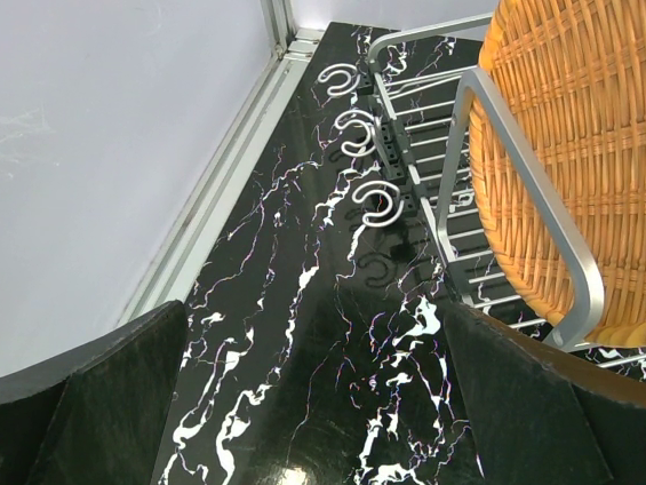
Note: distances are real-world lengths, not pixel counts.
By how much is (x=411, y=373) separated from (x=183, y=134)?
0.374m

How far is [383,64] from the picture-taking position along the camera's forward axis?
0.606 metres

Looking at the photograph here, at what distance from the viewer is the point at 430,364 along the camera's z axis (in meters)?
0.398

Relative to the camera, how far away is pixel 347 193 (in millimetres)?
504

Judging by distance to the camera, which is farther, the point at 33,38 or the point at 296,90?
the point at 296,90

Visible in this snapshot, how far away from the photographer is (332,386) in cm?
39.8

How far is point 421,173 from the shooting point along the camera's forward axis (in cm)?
50.2

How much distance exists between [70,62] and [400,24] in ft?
1.442

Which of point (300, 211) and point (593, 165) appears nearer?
point (593, 165)

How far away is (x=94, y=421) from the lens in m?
0.086

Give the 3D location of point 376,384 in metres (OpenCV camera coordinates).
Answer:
(0.048, 0.127, 0.394)

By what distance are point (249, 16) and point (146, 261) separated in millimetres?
357

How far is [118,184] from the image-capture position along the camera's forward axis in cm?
45.5

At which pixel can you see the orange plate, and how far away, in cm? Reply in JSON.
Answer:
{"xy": [598, 151], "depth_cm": 19.0}

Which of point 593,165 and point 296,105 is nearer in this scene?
point 593,165

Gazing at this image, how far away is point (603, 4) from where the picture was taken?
0.582 feet

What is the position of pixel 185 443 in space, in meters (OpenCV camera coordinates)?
(-0.121, 0.177, 0.386)

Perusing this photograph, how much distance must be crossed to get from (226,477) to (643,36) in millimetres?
396
